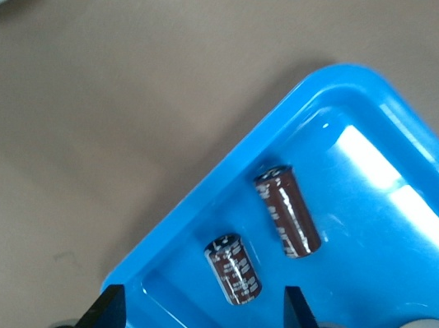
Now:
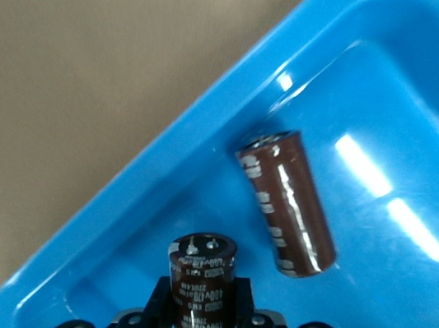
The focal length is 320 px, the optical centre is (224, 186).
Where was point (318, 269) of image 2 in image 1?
[309, 251]
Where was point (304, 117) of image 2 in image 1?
[295, 155]
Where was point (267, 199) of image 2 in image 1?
[274, 210]
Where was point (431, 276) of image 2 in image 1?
[388, 252]
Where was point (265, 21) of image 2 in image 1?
[265, 96]
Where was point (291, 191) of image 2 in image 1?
[289, 205]
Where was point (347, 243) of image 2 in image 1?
[330, 234]
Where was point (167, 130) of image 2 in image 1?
[211, 174]
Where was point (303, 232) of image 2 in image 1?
[298, 229]
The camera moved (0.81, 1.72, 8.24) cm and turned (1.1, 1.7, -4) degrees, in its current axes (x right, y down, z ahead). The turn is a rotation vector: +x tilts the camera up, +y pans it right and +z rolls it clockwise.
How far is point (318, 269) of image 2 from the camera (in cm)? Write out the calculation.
Same point in image 1: (309, 251)
Lens distortion: small
Without the rotation = (309, 251) rotated by (-1.1, -1.7, 4) degrees = (294, 262)
Shift in x = 294 - 318 = -24 px
Pixels from centre = 294 - 224 = 70 px
Depth = (focal length × move right - pixels from centre × move ahead) / shift = (320 × 0.81 - 70 × 8.24) / (-24) = (259.2 - 576.8) / (-24) = -317.6 / (-24) = 13.2 cm
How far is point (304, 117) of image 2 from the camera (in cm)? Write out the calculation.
Same point in image 1: (295, 155)
Lens distortion: small
Without the rotation = (295, 155) rotated by (-1.1, -1.7, 4) degrees = (287, 166)
Shift in y = 166 - 117 = 49 px
Pixels from centre = 166 - 186 = -20 px
Depth = (focal length × move down - pixels from centre × move ahead) / shift = (320 × 1.72 - (-20) × 8.24) / 49 = (550.4 - (-164.8)) / 49 = 715.2 / 49 = 14.6 cm
